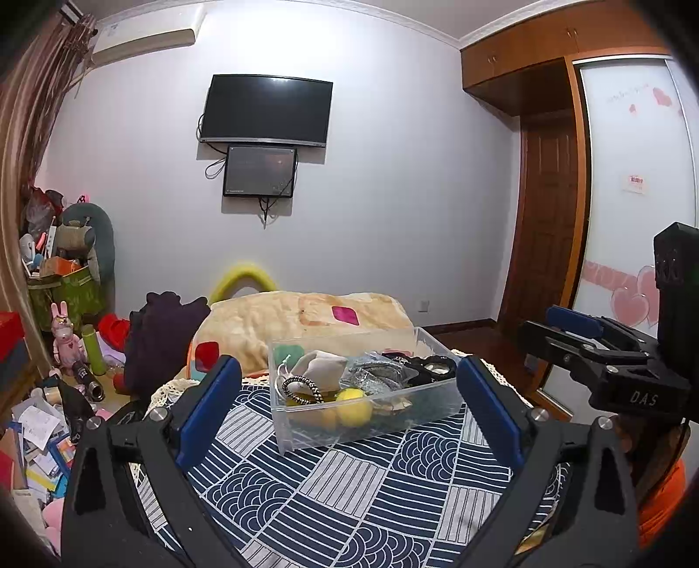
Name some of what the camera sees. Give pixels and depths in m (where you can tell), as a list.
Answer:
- clear plastic bin (419,414)
- yellow ball (353,406): 0.263 m
- braided hair tie (302,386)
- wooden door (545,218): 1.712 m
- navy patterned cloth (349,493): 0.211 m
- silvery pouch (377,373): 0.317 m

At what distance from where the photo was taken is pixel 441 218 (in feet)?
6.103

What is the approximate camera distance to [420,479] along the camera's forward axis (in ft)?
0.744

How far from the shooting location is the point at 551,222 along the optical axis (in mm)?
1658

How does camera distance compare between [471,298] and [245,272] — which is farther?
[471,298]

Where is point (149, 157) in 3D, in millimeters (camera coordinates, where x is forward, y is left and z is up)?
(1116, 1170, 729)

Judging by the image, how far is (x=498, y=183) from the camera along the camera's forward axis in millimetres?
1969

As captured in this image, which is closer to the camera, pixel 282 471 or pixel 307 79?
pixel 282 471

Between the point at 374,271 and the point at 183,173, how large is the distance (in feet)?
4.476

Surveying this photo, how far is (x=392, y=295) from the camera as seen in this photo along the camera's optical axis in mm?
1903

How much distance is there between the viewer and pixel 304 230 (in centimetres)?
157.1

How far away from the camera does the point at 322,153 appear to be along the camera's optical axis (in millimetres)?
1467

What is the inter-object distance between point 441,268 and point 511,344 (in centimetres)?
95.8

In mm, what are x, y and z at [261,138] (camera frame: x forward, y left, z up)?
(1266, 485, 790)

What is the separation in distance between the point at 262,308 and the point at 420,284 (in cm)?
141.9

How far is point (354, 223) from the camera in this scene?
166.1 cm

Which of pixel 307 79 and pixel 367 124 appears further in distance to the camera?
pixel 367 124

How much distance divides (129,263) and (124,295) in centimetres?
22.2
